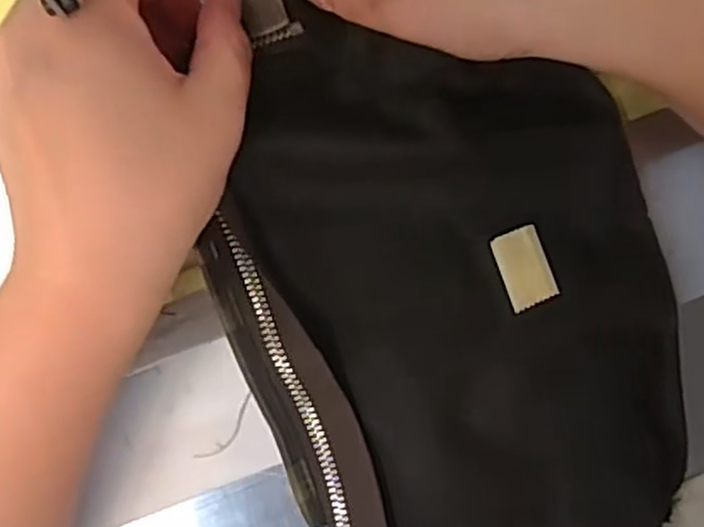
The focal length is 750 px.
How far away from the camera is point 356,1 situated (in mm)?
256

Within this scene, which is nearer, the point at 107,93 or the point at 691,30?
the point at 691,30

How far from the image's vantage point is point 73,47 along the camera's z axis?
23.0cm

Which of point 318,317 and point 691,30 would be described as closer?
point 691,30

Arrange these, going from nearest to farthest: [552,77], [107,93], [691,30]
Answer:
[691,30], [107,93], [552,77]

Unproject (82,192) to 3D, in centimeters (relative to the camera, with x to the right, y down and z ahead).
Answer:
(-7.8, -2.0, 23.5)

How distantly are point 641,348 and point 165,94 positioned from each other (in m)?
0.191

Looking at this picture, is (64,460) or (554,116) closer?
(64,460)

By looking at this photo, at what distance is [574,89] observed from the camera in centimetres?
26.5

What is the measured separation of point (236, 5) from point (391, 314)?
0.402 ft

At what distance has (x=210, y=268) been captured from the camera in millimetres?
280

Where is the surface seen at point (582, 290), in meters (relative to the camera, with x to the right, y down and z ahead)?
(0.088, 0.010, 0.280)

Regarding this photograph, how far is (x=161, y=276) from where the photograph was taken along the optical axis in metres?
0.245

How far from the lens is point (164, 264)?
9.66 inches

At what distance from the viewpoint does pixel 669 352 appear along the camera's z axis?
0.922ft

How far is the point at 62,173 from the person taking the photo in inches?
9.29

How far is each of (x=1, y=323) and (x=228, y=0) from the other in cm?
13.1

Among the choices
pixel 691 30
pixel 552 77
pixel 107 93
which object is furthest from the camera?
pixel 552 77

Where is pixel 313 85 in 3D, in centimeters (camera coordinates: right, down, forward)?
(-1.3, -6.4, 28.3)

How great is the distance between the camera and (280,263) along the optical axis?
28.2cm

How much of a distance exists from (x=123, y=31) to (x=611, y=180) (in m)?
0.171

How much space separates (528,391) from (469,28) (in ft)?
0.434

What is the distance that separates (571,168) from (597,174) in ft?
0.033
